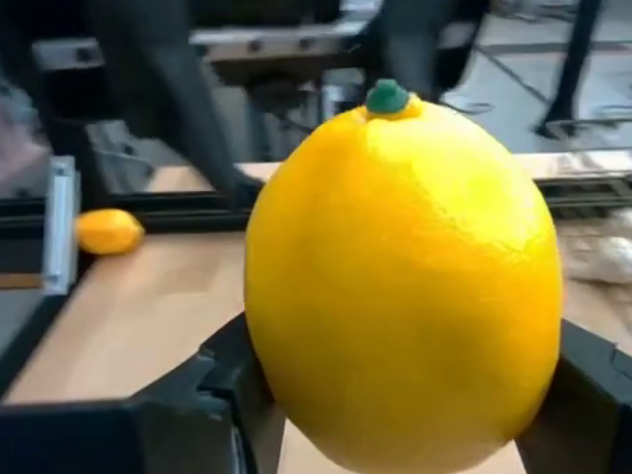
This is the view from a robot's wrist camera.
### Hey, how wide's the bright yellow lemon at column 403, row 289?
About 5.6 centimetres, judging by the image.

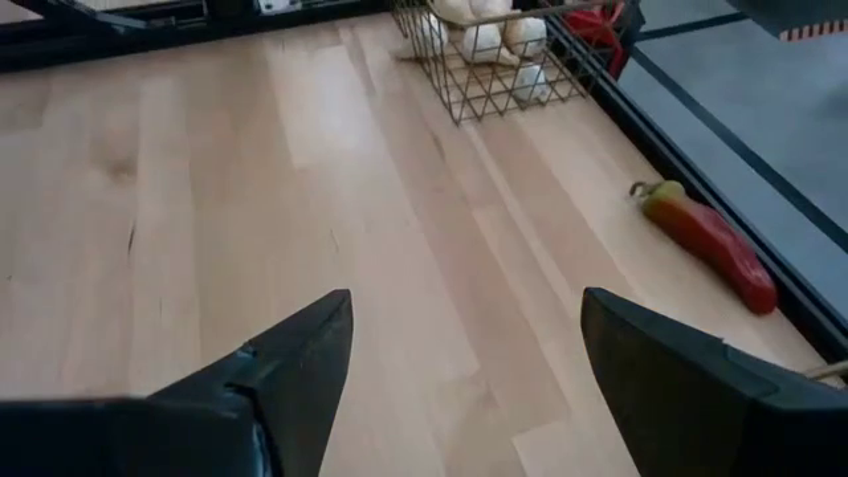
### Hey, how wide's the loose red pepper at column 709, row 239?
About 3.5 centimetres, judging by the image.

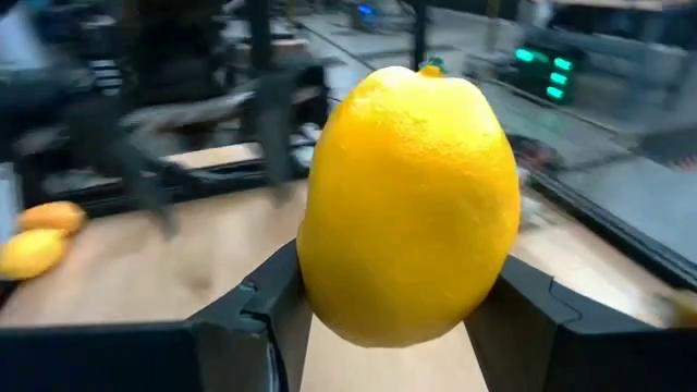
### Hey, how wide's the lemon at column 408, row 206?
About 4.6 centimetres, judging by the image.

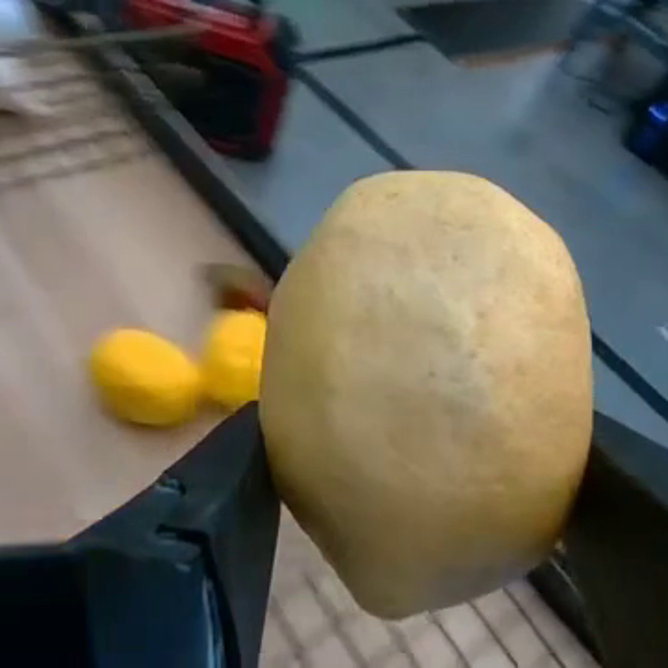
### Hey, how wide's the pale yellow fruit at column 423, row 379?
About 4.9 centimetres, judging by the image.

